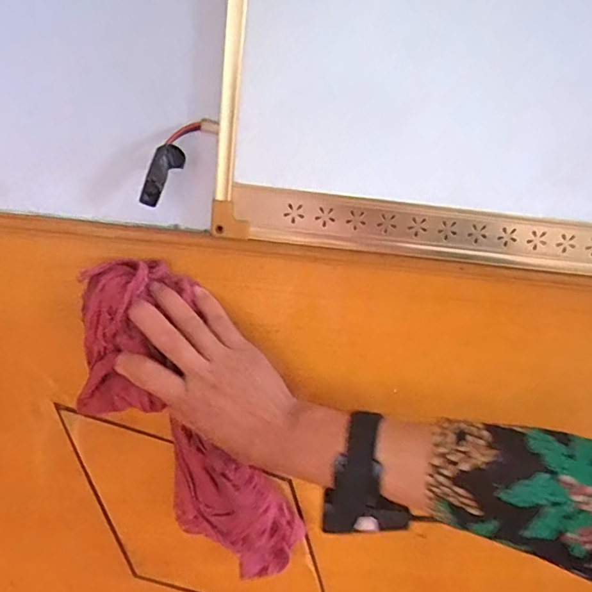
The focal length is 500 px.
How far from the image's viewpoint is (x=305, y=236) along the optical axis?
41.2 centimetres

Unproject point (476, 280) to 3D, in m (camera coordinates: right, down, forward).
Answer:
(0.156, -0.014, 0.434)

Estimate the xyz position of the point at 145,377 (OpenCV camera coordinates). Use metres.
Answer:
(-0.111, 0.061, 0.374)

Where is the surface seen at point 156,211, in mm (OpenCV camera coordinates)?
(-115, -70, 416)

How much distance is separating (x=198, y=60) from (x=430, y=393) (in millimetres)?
344

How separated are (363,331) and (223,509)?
205 millimetres

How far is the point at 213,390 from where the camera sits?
38.0 cm

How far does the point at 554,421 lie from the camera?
479 mm

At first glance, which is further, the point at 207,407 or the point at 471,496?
the point at 207,407

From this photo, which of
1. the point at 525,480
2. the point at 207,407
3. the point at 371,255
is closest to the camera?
the point at 525,480

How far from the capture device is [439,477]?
1.130ft

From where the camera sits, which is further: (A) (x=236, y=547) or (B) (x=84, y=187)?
(A) (x=236, y=547)

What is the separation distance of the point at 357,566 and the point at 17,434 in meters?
0.364

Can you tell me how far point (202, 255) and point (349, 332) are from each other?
14.4cm

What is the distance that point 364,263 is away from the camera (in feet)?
1.390

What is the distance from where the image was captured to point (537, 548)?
0.330 m

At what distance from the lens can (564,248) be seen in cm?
41.9

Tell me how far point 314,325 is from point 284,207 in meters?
0.110

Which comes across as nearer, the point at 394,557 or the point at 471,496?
the point at 471,496

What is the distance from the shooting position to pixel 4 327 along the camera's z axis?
0.432m

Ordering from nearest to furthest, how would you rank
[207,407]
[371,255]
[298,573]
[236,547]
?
[207,407], [371,255], [236,547], [298,573]

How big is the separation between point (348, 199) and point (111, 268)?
0.643 feet

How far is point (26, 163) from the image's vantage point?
40.0cm
